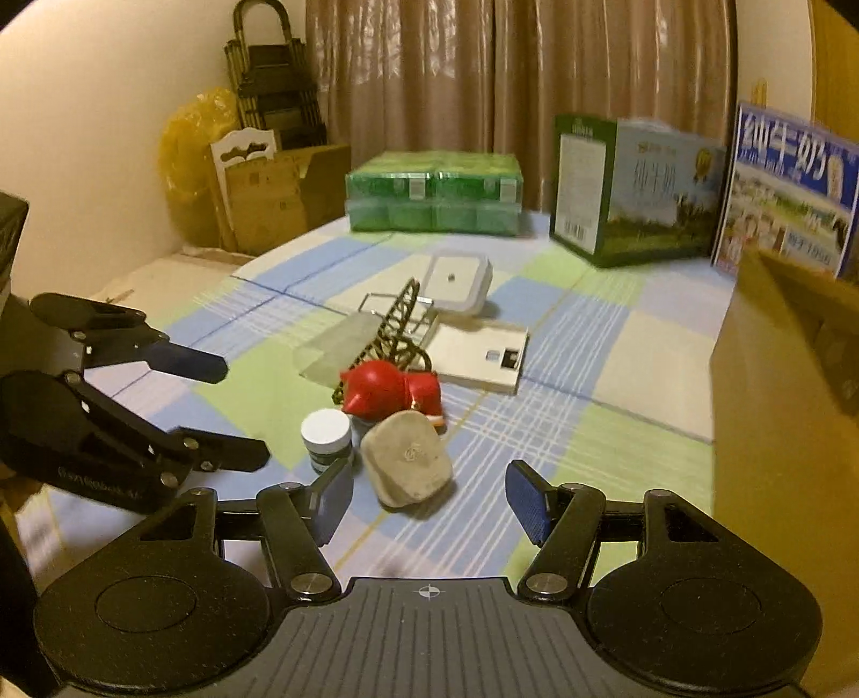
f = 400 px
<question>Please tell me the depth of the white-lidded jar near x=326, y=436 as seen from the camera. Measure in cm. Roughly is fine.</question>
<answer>23</answer>
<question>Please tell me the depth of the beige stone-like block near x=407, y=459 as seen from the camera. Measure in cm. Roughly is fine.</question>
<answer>22</answer>
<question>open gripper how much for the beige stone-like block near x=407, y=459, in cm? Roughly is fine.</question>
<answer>5</answer>
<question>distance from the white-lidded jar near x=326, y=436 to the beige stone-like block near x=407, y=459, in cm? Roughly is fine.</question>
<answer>5</answer>
